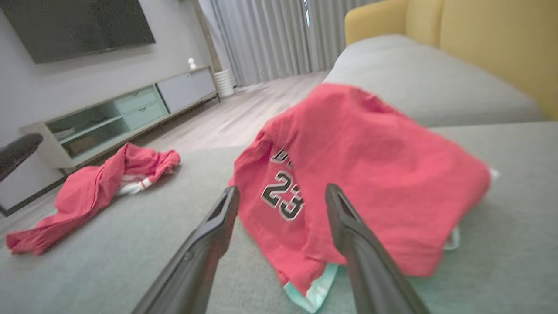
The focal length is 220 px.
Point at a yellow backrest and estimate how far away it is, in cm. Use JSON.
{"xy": [498, 33], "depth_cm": 58.5}
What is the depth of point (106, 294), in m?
0.20
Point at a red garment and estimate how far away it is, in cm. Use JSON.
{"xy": [341, 141], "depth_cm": 17.6}
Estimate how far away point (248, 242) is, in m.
0.21
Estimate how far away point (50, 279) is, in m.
0.24
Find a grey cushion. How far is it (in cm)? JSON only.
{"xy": [437, 87], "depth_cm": 51.0}
